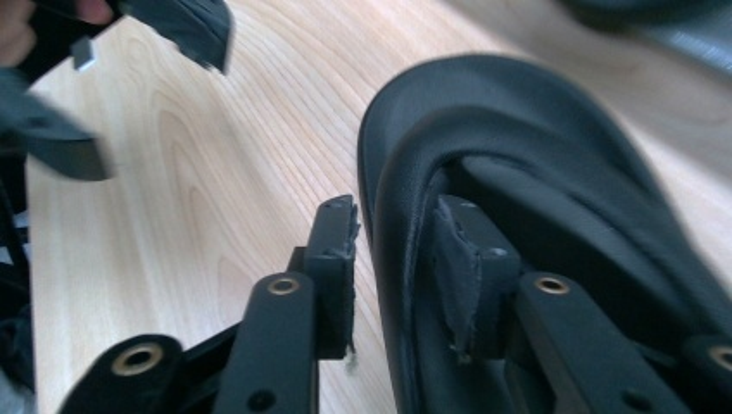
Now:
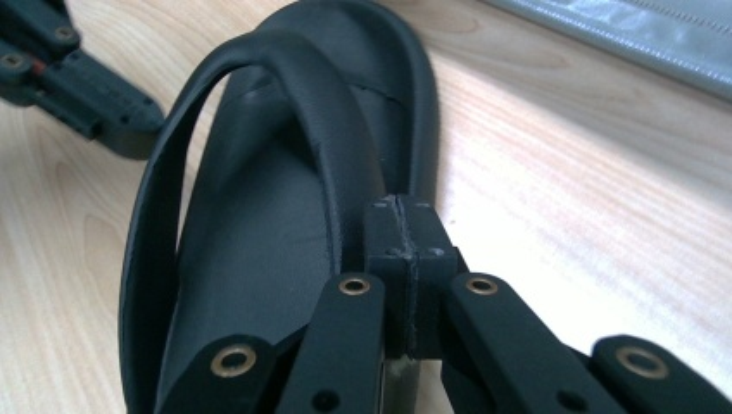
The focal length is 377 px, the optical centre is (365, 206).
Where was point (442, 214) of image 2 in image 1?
hidden
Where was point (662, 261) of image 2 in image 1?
out of view
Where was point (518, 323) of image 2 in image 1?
on the gripper
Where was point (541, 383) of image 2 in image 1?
on the gripper
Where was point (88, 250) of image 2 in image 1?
[222, 299]
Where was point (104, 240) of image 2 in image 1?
[239, 292]
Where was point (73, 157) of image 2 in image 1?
[207, 184]
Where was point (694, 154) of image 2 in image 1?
out of view
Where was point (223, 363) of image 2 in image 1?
on the gripper
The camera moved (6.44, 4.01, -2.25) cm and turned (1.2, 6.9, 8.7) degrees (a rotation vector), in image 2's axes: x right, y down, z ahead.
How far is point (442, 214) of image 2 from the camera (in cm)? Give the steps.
Same point in image 1: hidden, so can't triangulate
Estimated depth ≈ 15.8 cm
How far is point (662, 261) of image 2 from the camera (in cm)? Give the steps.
Same point in image 1: out of view, so can't triangulate
Estimated depth ≈ 12.9 cm
